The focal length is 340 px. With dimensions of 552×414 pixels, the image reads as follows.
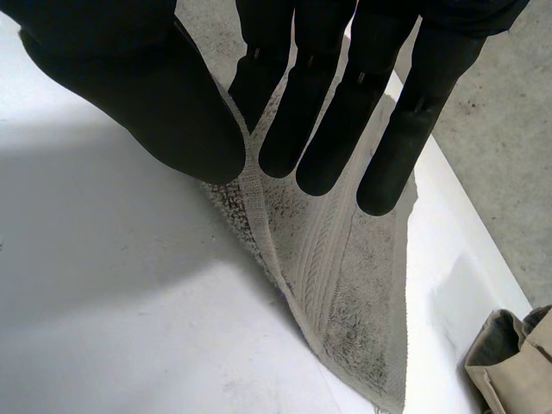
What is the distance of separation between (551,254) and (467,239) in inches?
8.02

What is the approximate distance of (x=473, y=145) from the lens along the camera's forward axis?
0.579 m

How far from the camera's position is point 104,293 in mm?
114

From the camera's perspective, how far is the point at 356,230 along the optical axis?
247 millimetres

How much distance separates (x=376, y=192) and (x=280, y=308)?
79 mm

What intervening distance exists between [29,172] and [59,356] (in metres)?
0.061

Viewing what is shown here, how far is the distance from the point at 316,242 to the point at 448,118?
0.510 m

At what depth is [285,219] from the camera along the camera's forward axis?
19.5cm

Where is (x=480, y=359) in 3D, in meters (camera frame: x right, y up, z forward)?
(0.179, -0.134, 0.290)

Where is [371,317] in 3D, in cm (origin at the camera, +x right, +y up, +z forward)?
(6.2, -7.2, 21.4)

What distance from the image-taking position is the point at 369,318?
21.2 cm

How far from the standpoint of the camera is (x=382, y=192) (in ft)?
0.390

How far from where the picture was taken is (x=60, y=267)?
4.28 inches

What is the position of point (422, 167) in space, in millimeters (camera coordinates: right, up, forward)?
(200, 49, 454)

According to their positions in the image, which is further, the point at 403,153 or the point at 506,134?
the point at 506,134

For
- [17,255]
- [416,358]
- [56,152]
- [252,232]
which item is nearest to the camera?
[17,255]

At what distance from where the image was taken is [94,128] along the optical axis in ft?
0.455

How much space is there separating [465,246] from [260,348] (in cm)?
38.4

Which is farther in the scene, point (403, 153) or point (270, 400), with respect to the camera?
point (270, 400)

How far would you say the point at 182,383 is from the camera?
119 millimetres

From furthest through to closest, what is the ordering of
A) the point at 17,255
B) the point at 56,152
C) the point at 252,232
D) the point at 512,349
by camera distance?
1. the point at 512,349
2. the point at 252,232
3. the point at 56,152
4. the point at 17,255

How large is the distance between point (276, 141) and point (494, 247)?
58.7cm
